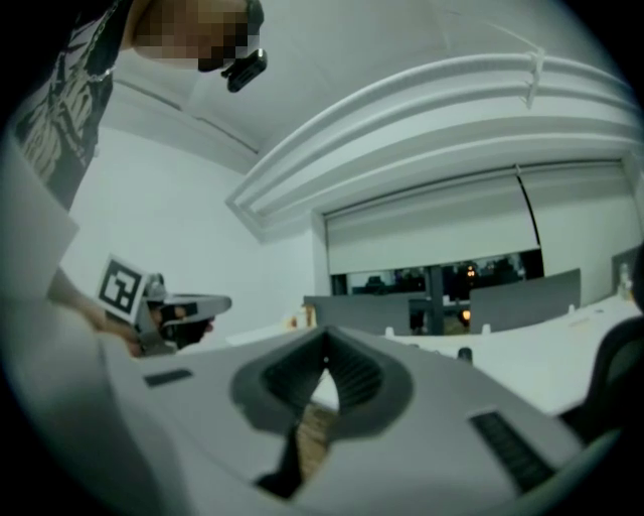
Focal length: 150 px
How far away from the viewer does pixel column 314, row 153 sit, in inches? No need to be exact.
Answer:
It's 38 in away.
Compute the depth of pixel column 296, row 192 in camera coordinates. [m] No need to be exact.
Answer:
I'd say 1.43 m.
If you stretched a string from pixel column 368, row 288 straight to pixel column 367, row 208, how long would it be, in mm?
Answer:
roughly 725 mm
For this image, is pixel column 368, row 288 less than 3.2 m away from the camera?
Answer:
Yes.
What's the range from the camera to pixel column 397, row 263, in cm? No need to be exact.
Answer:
Close to 109 cm.
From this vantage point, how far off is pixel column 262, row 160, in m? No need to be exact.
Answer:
It's about 1.01 m away.
